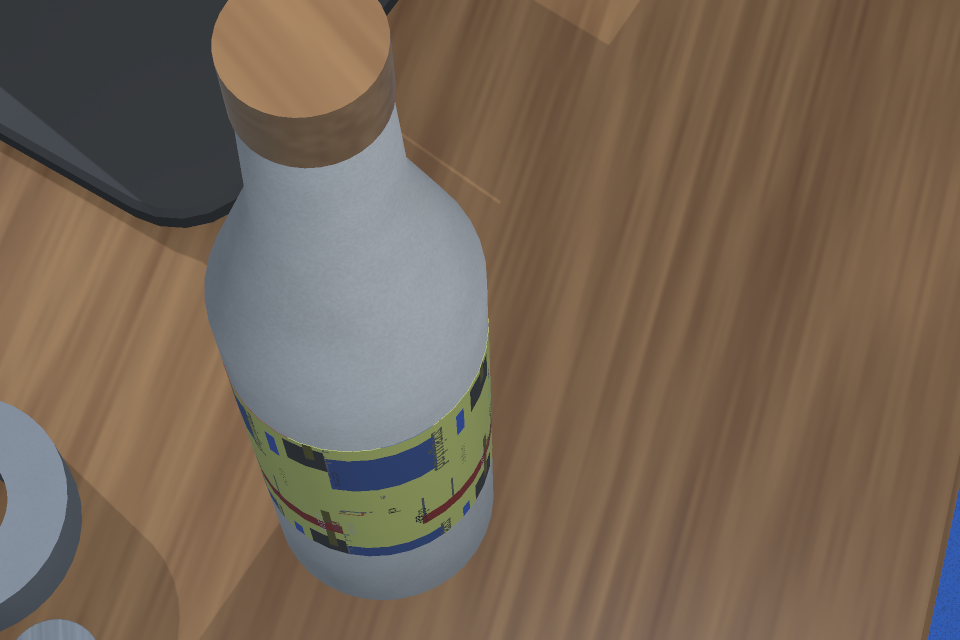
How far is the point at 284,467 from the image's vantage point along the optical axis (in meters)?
0.436

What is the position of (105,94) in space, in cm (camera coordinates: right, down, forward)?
(-11.3, -6.8, 57.2)

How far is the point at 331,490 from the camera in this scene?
43.6 cm

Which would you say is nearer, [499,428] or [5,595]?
[5,595]

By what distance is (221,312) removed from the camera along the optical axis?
1.284 ft

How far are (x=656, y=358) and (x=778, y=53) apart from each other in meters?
0.110

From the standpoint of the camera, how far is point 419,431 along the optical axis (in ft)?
1.352

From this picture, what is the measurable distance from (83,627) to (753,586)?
0.595ft

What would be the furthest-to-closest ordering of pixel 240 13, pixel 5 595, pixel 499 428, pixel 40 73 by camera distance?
pixel 40 73, pixel 499 428, pixel 5 595, pixel 240 13

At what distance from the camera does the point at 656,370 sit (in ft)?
1.781

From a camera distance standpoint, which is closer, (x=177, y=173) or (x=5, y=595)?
(x=5, y=595)

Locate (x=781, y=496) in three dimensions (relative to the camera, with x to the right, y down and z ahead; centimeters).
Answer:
(8.3, 4.9, 52.7)

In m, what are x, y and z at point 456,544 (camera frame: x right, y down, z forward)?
(-0.006, 0.059, 0.498)

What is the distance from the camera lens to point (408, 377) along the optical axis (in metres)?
0.388

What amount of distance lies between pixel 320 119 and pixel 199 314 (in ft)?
0.811

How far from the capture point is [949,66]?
1.914 ft

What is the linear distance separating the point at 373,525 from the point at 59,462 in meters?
0.105

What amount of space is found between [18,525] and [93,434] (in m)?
0.041

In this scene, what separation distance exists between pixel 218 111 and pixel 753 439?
0.186 m

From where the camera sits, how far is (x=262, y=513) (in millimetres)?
527

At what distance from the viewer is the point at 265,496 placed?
1.736 feet

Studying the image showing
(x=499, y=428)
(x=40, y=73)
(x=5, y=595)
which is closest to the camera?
(x=5, y=595)
